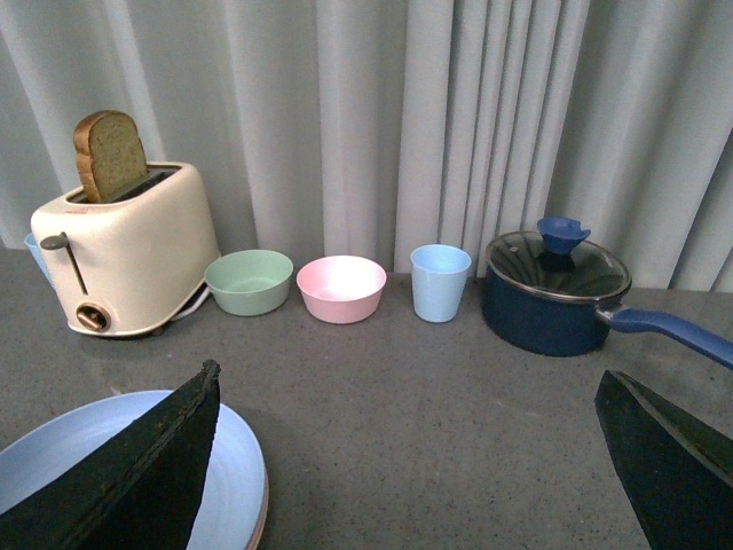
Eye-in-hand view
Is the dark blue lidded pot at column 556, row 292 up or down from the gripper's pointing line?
down

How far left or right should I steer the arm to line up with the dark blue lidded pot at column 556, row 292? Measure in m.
right by 0.196m

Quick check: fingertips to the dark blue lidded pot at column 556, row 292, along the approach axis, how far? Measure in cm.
34.6cm

